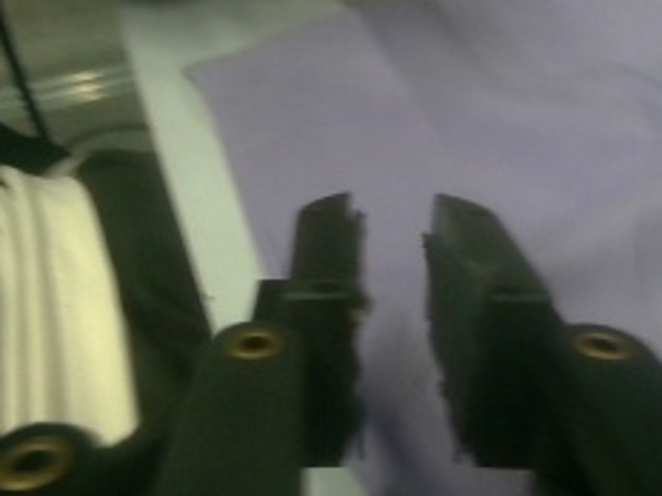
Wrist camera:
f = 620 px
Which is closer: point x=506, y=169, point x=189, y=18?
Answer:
Point x=506, y=169
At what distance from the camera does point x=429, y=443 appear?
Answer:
18.1 cm
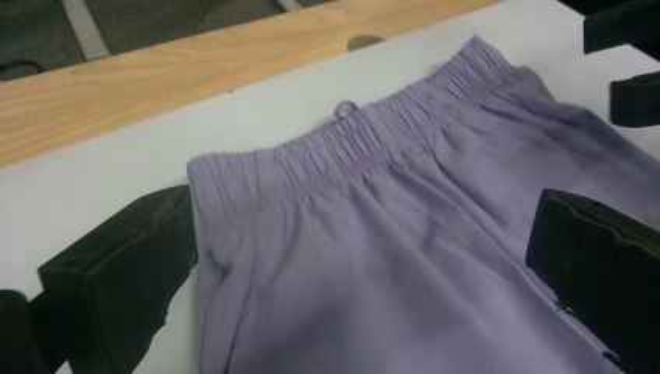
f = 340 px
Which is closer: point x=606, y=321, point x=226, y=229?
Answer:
Point x=606, y=321
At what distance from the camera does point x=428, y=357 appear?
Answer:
15.3 cm
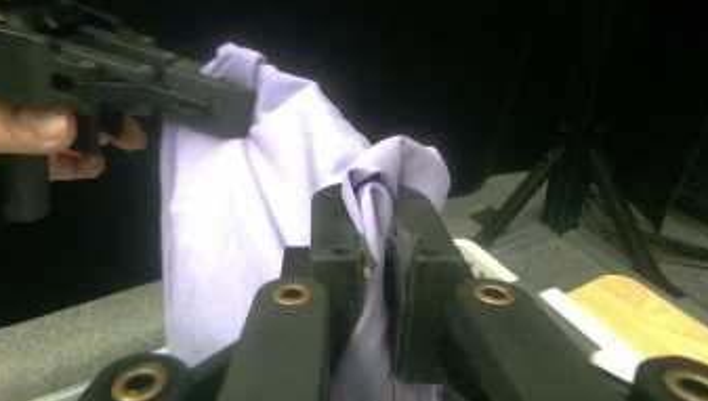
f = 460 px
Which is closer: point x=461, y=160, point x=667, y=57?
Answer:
Point x=667, y=57
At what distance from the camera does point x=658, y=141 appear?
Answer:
121.2 cm
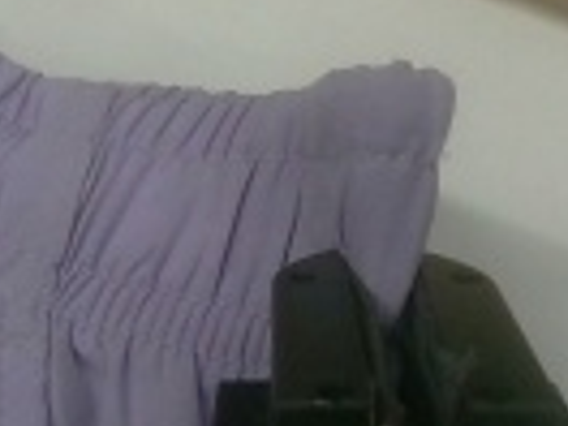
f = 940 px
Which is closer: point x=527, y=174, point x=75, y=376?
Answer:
Point x=75, y=376
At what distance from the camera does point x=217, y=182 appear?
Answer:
14.0 cm
